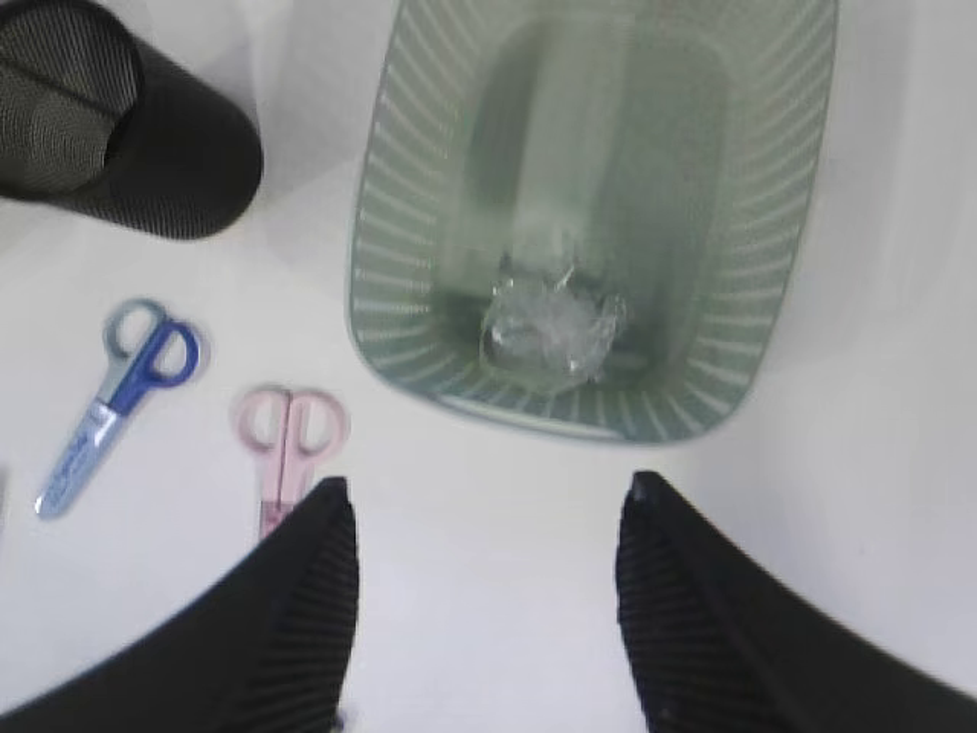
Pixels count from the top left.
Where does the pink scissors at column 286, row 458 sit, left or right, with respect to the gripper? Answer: left
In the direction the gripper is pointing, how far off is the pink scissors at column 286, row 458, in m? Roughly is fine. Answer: 0.21
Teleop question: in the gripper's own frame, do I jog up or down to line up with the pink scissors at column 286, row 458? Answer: down
